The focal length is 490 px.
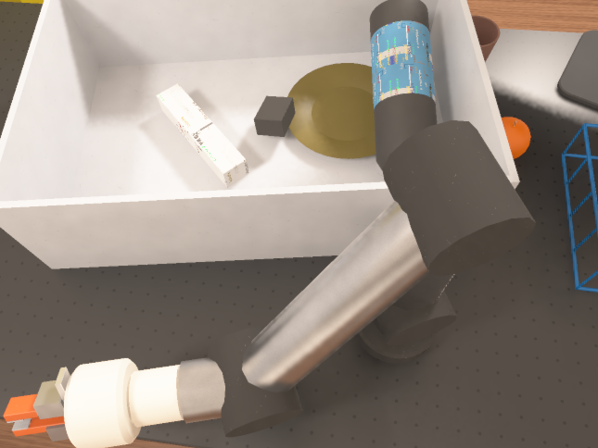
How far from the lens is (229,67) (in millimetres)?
868

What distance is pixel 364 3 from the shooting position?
2.573 feet

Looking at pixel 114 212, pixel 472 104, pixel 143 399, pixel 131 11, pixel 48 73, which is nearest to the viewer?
pixel 143 399

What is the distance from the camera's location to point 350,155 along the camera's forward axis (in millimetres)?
748

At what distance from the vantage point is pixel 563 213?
70.6 centimetres

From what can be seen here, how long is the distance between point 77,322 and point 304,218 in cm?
34.1

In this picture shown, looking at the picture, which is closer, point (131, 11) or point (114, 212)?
point (114, 212)

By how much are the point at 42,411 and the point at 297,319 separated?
0.26 m

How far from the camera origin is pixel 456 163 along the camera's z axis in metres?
0.34

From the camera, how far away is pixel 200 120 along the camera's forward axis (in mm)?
763

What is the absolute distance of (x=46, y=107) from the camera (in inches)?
27.19

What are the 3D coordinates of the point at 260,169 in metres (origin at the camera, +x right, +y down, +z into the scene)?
(-0.059, -0.084, 0.761)

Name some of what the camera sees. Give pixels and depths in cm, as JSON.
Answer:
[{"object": "box", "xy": [203, 135], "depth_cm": 74.9}, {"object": "plate", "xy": [336, 111], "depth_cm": 80.5}, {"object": "bottle", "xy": [400, 73], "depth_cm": 68.3}]

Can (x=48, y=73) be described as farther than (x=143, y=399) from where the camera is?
Yes

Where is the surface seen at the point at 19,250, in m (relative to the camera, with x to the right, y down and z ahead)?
(-0.406, 0.039, 0.714)

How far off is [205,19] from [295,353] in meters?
0.60

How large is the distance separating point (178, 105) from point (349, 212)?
36.4 cm

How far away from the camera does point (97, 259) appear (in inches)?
26.59
